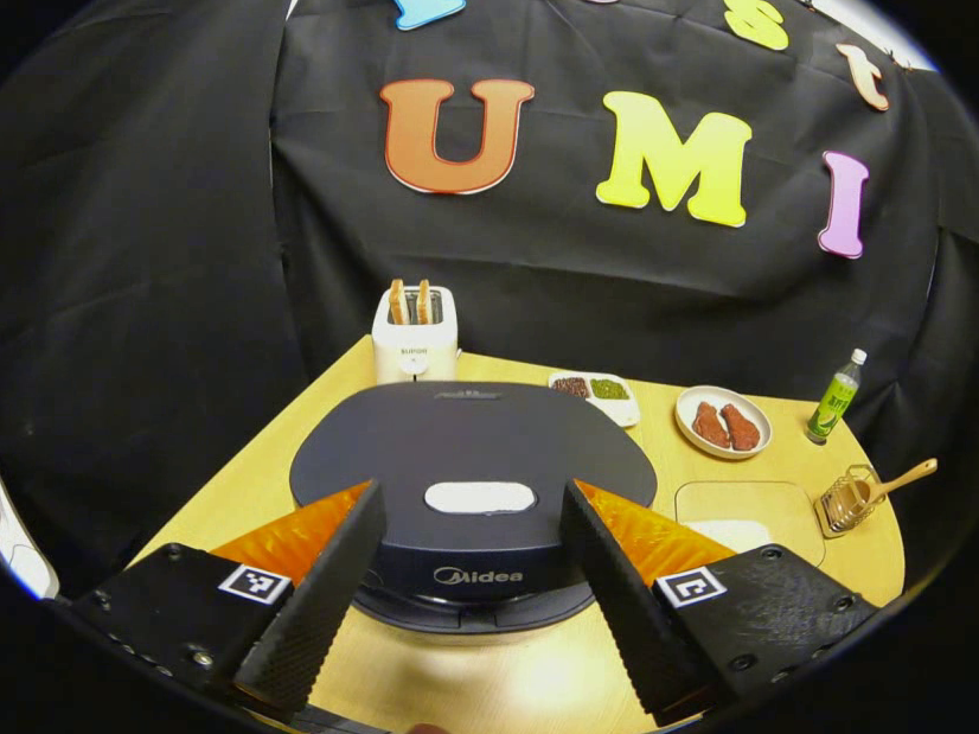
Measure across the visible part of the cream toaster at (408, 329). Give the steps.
Actual size ≈ 11.2 cm
Edges: (371, 332), (457, 327)
Size in the image = √((457 - 371)² + (332 - 327)²) = 86 px
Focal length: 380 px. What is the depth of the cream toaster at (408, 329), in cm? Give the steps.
Distance from the camera = focal length · actual size / size in the image = 380 · 11.2 / 86 = 49.5 cm
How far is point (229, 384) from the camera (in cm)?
71.8
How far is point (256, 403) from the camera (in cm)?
79.8
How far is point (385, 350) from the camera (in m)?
0.463
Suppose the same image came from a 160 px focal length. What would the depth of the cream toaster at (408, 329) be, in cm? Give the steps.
Distance from the camera = focal length · actual size / size in the image = 160 · 11.2 / 86 = 20.8 cm
